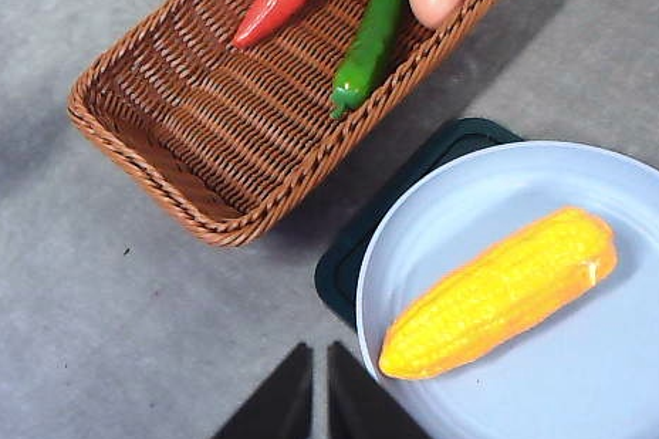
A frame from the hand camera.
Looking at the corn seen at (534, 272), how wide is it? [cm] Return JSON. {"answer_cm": 4.3}
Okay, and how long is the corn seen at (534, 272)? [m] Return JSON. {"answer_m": 0.135}
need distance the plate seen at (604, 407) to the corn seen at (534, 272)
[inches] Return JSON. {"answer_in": 3.1}
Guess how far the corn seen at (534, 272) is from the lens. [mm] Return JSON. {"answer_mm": 320}
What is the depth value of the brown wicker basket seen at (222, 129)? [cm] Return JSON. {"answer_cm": 46.1}
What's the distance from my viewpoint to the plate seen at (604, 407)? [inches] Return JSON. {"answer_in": 12.8}
